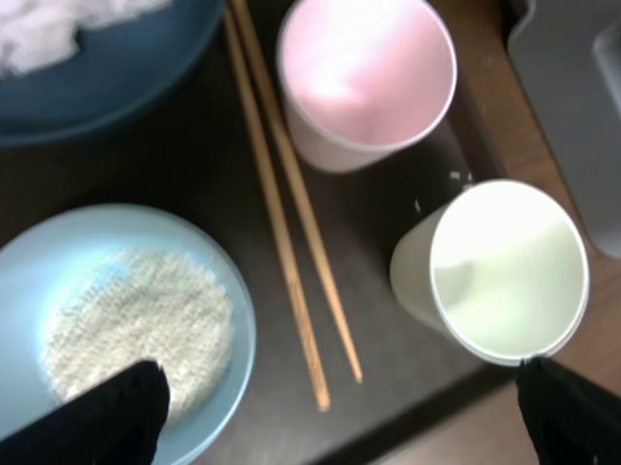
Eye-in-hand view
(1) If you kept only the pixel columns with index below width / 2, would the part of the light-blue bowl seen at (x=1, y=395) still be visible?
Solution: Yes
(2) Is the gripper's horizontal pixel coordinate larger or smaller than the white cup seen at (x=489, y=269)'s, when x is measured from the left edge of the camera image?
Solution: Smaller
